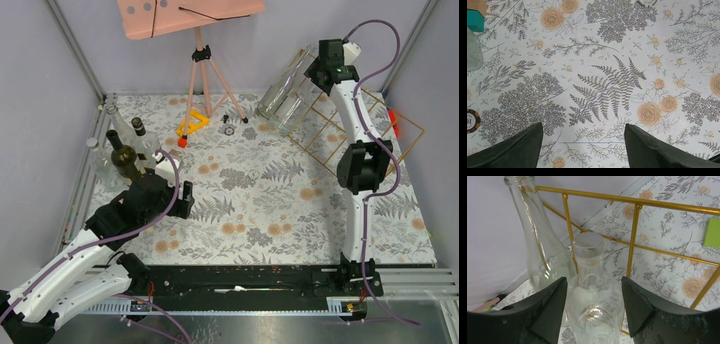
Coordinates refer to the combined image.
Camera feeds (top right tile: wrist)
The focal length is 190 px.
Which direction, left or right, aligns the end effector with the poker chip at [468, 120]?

Left

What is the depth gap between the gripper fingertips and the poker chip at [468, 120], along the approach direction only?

~0.093 metres

